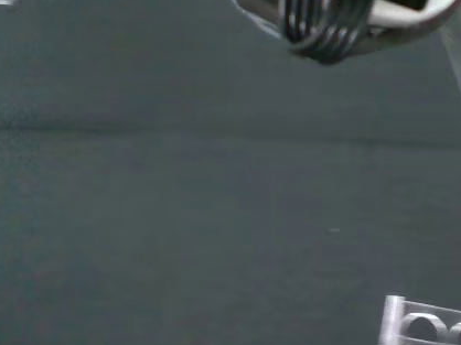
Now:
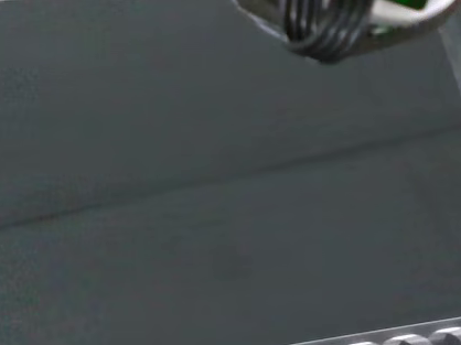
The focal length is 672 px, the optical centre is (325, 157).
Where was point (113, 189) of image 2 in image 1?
[444, 133]
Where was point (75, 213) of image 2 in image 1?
[406, 146]
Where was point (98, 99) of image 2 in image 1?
[436, 43]
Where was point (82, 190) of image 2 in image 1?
[414, 126]
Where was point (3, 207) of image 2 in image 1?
[341, 123]
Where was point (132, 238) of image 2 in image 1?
[460, 186]
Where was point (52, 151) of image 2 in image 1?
[388, 82]
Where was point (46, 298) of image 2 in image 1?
[375, 218]
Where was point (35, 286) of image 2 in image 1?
[365, 203]
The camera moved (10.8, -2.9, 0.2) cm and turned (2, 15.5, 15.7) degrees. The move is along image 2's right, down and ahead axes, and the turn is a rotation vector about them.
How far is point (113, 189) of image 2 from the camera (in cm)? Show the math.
Same point in image 1: (444, 133)
Lens distortion: small
Without the rotation = (444, 133) rotated by (-2, -15.5, -15.7) degrees = (255, 150)
Disparity in x = 255 - 113 = 142 px
Pixels from centre = 255 - 325 = -70 px
Depth = (focal length * move right - pixels from centre * move ahead) / disparity = (672 * 10.8 - (-70) * 0.2) / 142 = (7257.6 - (-14)) / 142 = 7271.6 / 142 = 51.2 cm
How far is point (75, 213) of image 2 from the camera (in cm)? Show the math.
Same point in image 1: (406, 146)
Lens distortion: small
Without the rotation = (406, 146) rotated by (-2, -15.5, -15.7) degrees = (223, 173)
Disparity in x = 223 - 75 = 148 px
Pixels from centre = 223 - 325 = -102 px
Depth = (focal length * move right - pixels from centre * move ahead) / disparity = (672 * 10.8 - (-102) * 0.2) / 148 = (7257.6 - (-20.4)) / 148 = 7278 / 148 = 49.2 cm
